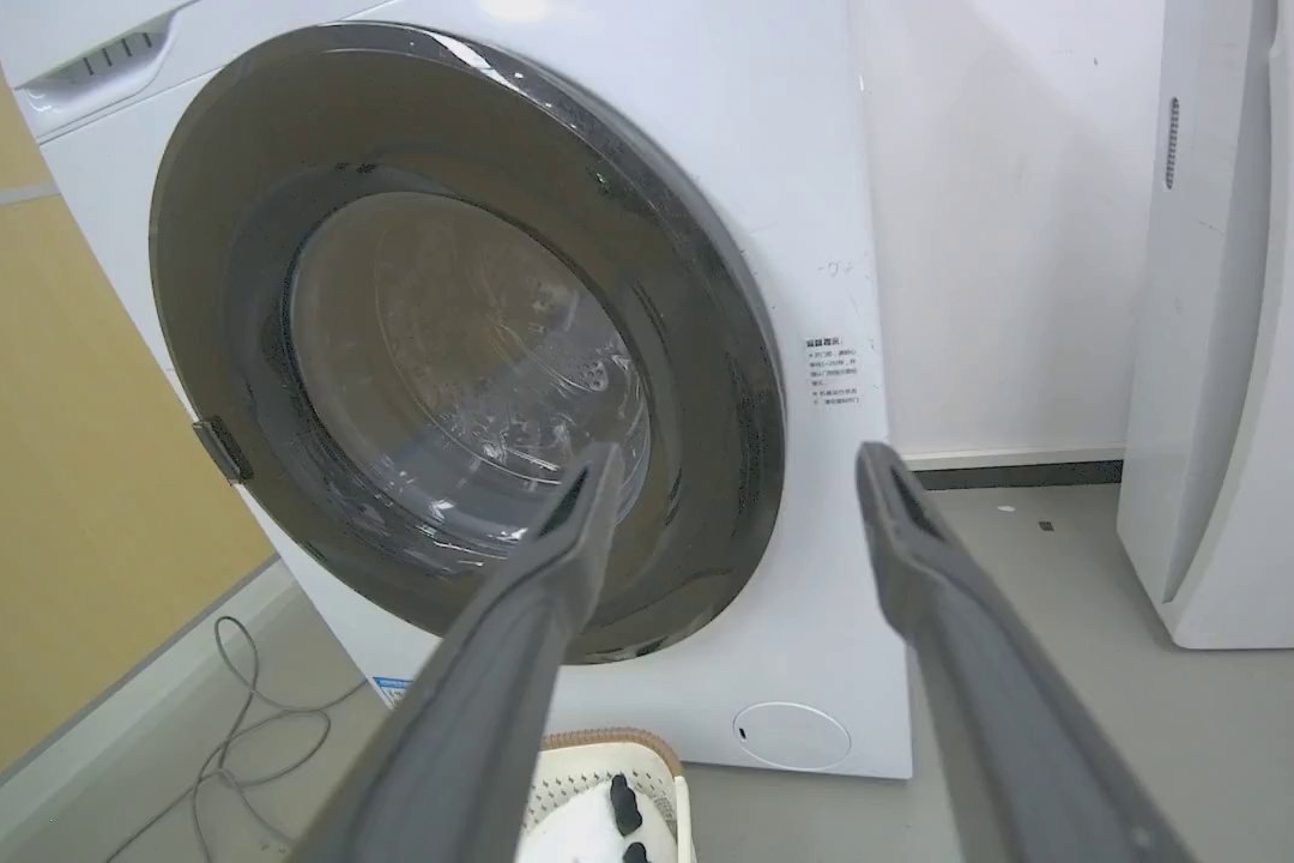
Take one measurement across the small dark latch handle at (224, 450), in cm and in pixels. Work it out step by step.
Actual size ≈ 6.0 cm
Edges: (203, 418), (244, 481)
Size in the image = √((244 − 203)² + (481 − 418)²) = 75 px
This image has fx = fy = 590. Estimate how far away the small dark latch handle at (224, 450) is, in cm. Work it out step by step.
Distance from the camera = focal length × actual size / size in the image = 590 × 6.0 / 75 = 47.2 cm
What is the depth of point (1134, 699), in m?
0.624
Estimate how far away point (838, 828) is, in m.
0.574
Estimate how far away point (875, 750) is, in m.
0.561
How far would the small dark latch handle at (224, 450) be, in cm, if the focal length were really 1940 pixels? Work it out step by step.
Distance from the camera = focal length × actual size / size in the image = 1940 × 6.0 / 75 = 155.2 cm
